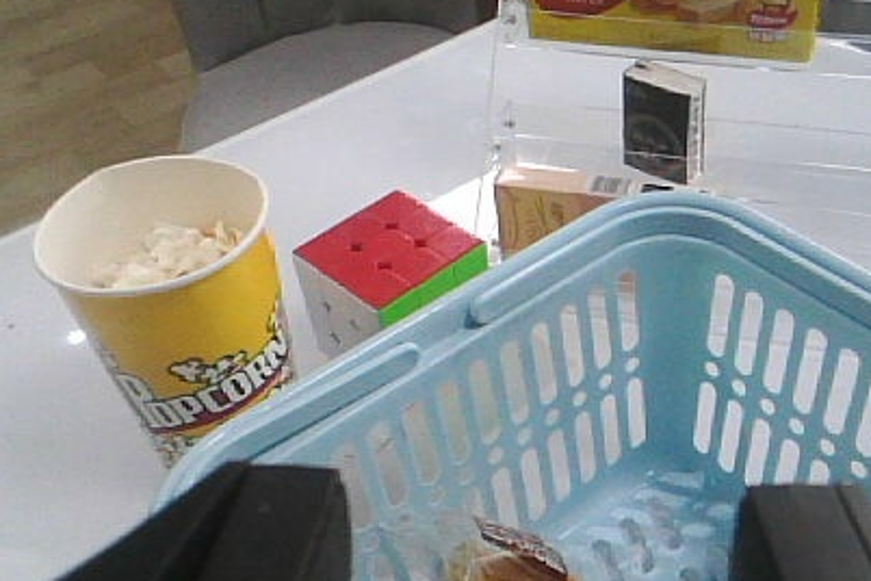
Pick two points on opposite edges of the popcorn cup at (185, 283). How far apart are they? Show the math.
True size ≈ 10.7 cm
Endpoints: (92, 344), (265, 231)
Size in the image = √((265 - 92)² + (344 - 231)²) = 207 px
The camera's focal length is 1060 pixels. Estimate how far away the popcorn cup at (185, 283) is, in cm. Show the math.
Distance = focal length · true size / size in the image = 1060 · 10.7 / 207 = 54.8 cm
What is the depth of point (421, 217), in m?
0.689
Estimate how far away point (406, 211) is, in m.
0.696
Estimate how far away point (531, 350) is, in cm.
51.6
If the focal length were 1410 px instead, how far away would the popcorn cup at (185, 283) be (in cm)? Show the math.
Distance = focal length · true size / size in the image = 1410 · 10.7 / 207 = 72.9 cm
